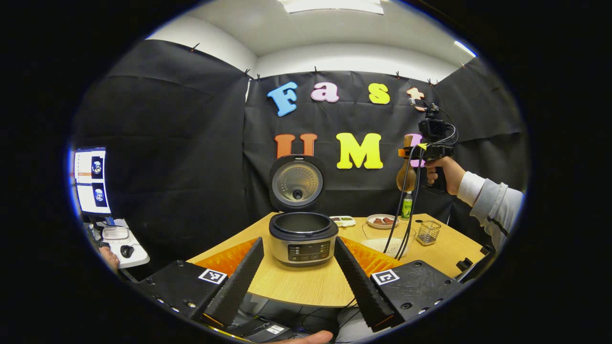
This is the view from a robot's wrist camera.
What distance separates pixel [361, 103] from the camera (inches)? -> ~39.6 inches
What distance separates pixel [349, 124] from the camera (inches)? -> ~41.0 inches
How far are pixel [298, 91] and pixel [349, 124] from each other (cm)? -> ~52.6 centimeters
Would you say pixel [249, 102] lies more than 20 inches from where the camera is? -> Yes
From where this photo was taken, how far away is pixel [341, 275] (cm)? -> ~34.2 centimeters
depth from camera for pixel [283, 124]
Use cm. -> ~110.1 centimeters
